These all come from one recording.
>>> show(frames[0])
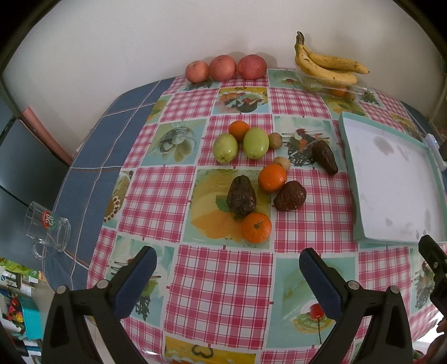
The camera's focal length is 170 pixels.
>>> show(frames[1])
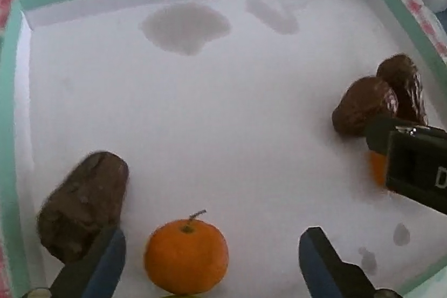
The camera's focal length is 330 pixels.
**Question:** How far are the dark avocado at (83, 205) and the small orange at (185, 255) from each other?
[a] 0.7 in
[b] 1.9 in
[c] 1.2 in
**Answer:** b

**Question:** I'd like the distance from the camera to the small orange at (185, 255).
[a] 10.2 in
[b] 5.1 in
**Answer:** b

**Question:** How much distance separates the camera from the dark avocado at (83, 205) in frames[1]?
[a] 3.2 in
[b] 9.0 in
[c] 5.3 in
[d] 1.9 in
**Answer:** c

